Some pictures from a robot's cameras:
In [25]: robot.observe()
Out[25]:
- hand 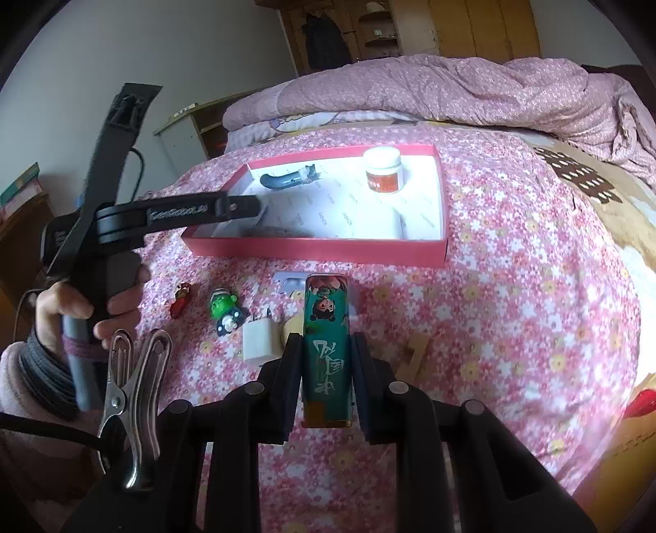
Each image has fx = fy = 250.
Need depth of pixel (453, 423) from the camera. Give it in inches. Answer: 2.4 inches
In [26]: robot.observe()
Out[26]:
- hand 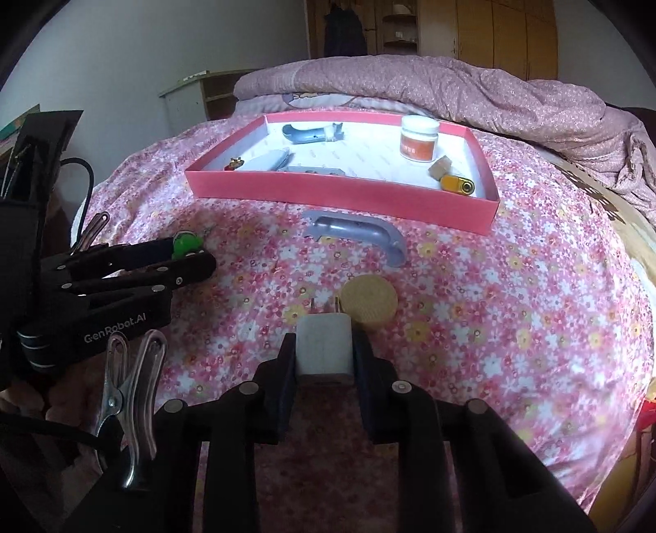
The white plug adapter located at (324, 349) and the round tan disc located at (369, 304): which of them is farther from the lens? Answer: The round tan disc
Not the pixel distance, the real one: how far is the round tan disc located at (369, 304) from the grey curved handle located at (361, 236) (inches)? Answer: 2.2 inches
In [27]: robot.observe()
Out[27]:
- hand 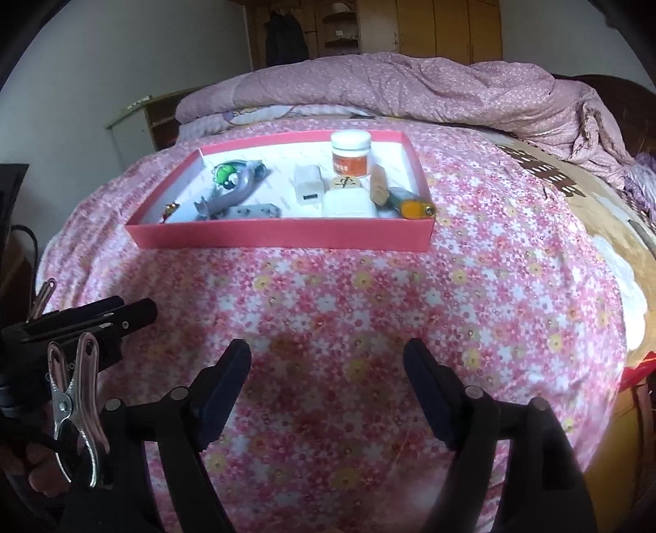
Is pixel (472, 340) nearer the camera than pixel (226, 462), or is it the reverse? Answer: Pixel (226, 462)
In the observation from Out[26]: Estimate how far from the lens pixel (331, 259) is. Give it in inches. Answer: 6.5 inches
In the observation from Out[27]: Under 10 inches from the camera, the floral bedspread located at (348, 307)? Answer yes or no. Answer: Yes
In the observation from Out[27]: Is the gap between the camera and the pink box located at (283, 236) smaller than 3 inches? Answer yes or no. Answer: No
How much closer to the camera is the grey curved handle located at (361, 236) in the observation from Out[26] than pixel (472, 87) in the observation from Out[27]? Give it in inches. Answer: 11.3 inches
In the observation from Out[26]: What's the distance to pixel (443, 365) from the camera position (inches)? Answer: 4.5 inches
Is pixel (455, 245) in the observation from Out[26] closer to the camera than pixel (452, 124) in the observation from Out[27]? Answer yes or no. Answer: Yes
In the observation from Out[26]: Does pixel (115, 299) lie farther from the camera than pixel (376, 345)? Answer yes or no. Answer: No
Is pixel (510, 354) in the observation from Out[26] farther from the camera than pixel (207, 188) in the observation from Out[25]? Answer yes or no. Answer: No
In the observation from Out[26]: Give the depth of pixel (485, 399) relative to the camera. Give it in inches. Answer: 3.8 inches
